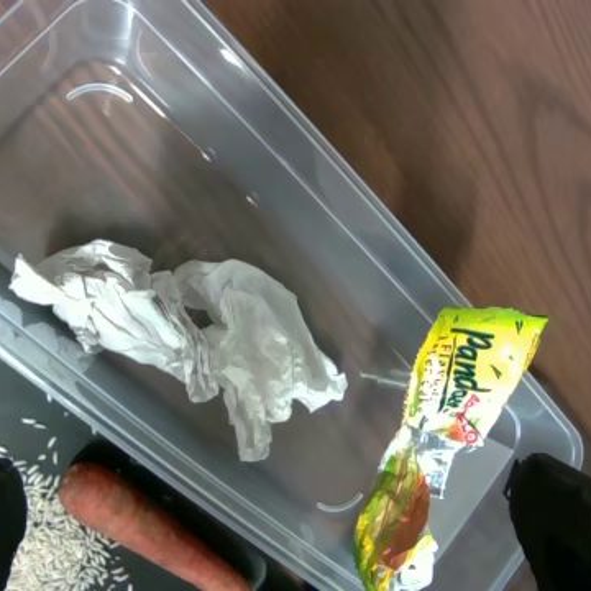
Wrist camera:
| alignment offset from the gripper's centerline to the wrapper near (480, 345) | 9 cm to the right, 5 cm down |
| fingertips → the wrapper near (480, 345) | 17 cm |
